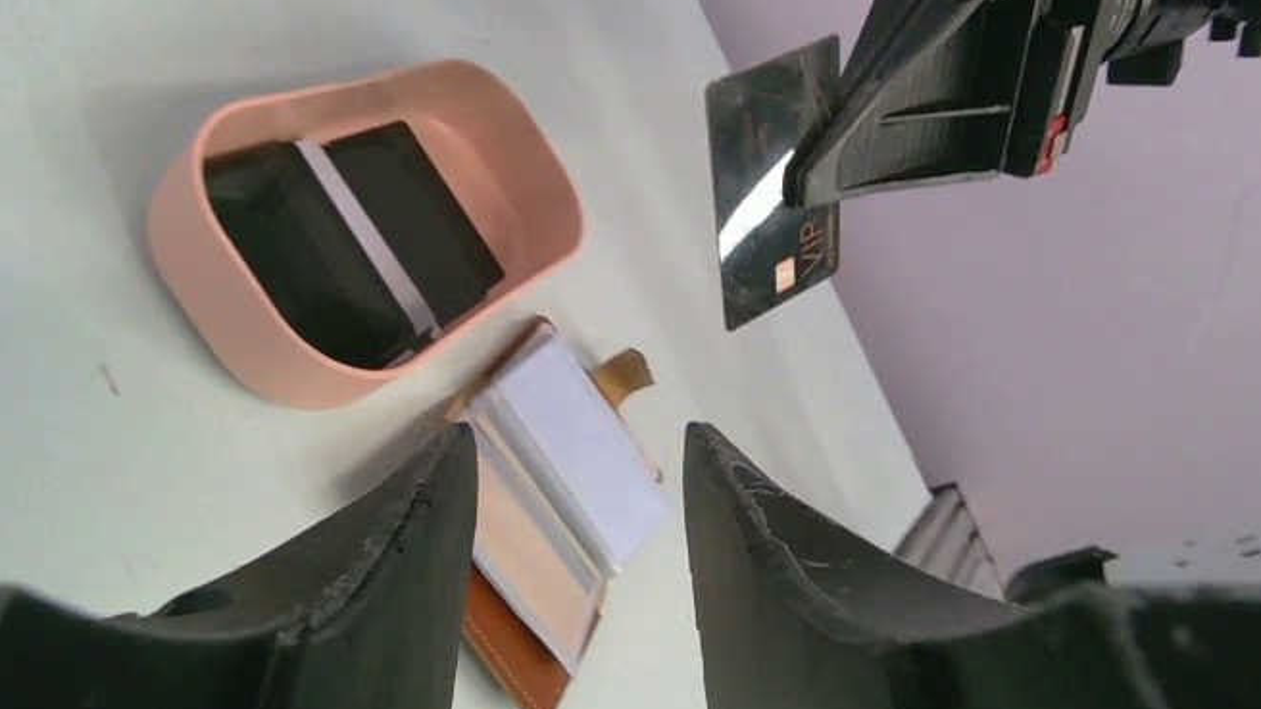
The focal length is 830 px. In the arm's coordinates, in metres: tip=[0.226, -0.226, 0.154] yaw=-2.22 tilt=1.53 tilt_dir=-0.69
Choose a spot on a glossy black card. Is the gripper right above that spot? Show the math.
Glossy black card: pixel (766, 102)
Where the gripper would land: (194, 618)
Gap right in the image ≈ 0.055 m
Gap up in the image ≈ 0.127 m
Image right, in the arm's axes = (cos(yaw), sin(yaw)) = (cos(-2.22), sin(-2.22)) = (-0.605, -0.797)
Image up, in the arm's axes = (-sin(yaw), cos(yaw)) = (0.797, -0.605)
Move = gap right × image right + gap up × image up = 0.055 × (-0.605, -0.797) + 0.127 × (0.797, -0.605) = (0.068, -0.121) m
Target = tip + move = (0.226, -0.226) + (0.068, -0.121) = (0.294, -0.347) m
Distance to move = √(0.068² + (-0.121)²) = 0.139 m
Lined up (within 0.02 m)? 0.139 ≥ 0.02, so no
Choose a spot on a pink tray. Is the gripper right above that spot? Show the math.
Pink tray: pixel (477, 131)
Where the gripper would land: (194, 618)
Gap right in the image ≈ 0.058 m
Gap up in the image ≈ 0.239 m
Image right, in the arm's axes = (cos(yaw), sin(yaw)) = (cos(-2.22), sin(-2.22)) = (-0.605, -0.797)
Image up, in the arm's axes = (-sin(yaw), cos(yaw)) = (0.797, -0.605)
Move = gap right × image right + gap up × image up = 0.058 × (-0.605, -0.797) + 0.239 × (0.797, -0.605) = (0.155, -0.191) m
Target = tip + move = (0.226, -0.226) + (0.155, -0.191) = (0.381, -0.417) m
Distance to move = √(0.155² + (-0.191)²) = 0.246 m
Lined up (within 0.02 m)? 0.246 ≥ 0.02, so no
